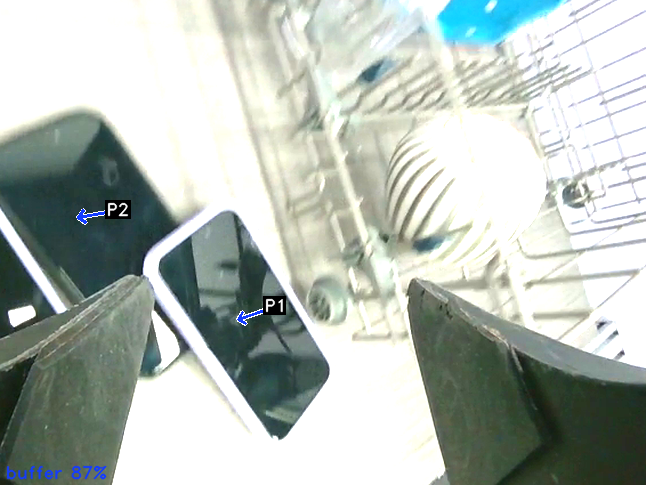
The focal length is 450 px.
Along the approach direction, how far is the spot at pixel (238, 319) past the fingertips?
Close to 5.4 cm.

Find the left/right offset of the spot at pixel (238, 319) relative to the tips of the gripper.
Something like 2.8 cm to the left.

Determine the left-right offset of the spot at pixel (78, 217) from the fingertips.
Estimate: 11.0 cm to the left.

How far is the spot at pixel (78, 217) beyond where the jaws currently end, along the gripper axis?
I'd say 8.2 cm.

